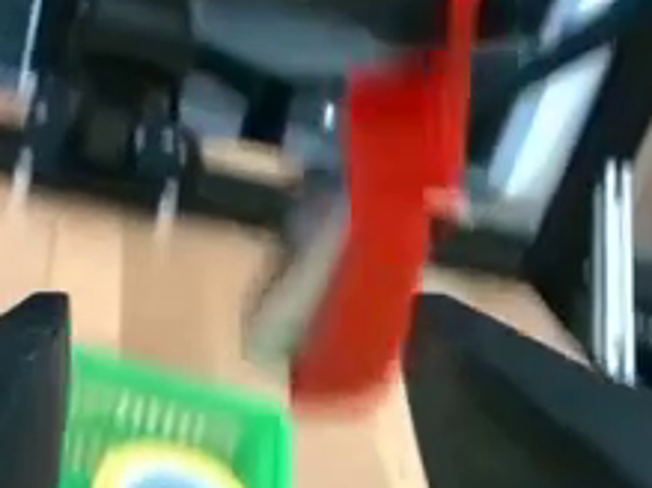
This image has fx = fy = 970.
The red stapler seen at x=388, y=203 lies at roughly 5 inches from the camera.
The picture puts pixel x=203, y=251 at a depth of 27 inches.
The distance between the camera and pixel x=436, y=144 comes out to 5 inches.
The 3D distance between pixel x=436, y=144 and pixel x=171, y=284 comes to 21 inches.
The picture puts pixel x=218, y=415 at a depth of 17 inches.
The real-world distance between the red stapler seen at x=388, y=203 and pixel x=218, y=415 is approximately 13 inches.
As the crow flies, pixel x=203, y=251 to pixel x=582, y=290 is 12 inches.
